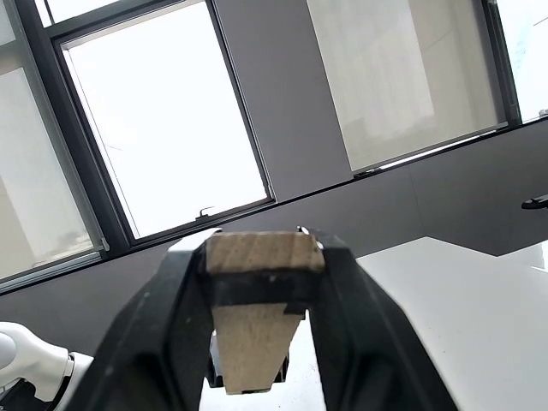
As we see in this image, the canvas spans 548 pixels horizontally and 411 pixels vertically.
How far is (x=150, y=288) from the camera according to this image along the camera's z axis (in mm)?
67

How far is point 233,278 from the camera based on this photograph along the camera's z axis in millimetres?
74

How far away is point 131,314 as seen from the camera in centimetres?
6.2

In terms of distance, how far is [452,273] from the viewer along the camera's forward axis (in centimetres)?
63.2

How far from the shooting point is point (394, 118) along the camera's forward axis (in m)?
1.554

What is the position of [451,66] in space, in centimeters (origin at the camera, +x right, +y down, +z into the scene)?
(108.1, -90.2, 151.9)

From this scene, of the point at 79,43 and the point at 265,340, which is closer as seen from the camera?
the point at 265,340

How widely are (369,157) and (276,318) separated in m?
1.668

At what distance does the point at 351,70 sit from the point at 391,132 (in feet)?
1.414

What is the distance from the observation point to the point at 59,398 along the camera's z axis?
31.6 centimetres

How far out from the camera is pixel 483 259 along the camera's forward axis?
0.645m

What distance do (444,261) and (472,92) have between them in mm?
1416

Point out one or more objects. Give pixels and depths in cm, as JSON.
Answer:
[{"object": "pale wooden bar", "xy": [253, 338], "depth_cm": 10.2}]

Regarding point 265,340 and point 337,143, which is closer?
point 265,340

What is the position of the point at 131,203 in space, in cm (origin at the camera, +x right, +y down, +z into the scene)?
(-82.6, -10.4, 158.6)

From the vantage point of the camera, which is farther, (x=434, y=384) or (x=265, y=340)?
(x=265, y=340)

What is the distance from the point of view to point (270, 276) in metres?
0.074

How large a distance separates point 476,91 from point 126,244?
2.273 meters
